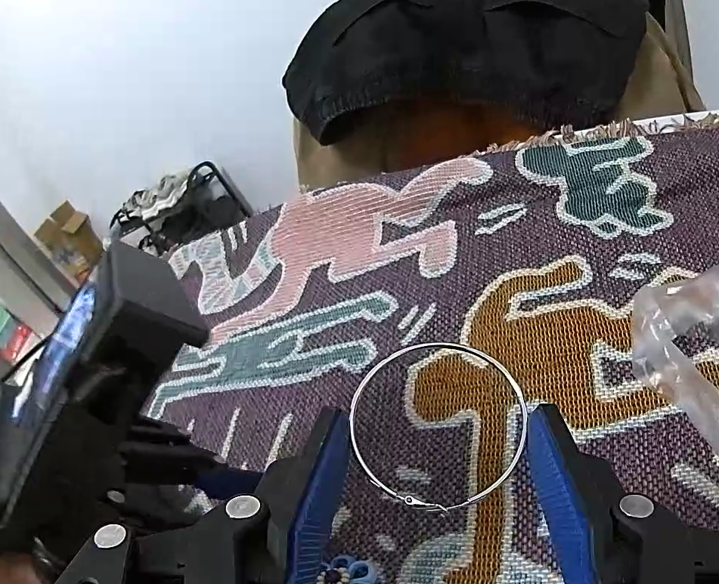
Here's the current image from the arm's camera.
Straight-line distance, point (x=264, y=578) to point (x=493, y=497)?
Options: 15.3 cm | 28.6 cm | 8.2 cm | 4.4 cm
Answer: 15.3 cm
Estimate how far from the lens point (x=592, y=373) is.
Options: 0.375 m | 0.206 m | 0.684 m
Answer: 0.206 m
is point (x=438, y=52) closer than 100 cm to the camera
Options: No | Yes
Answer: Yes
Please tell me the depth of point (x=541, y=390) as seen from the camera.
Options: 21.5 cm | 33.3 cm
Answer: 21.5 cm
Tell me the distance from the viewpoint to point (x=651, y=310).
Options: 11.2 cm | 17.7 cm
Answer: 17.7 cm
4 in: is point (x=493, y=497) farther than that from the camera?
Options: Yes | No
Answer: Yes
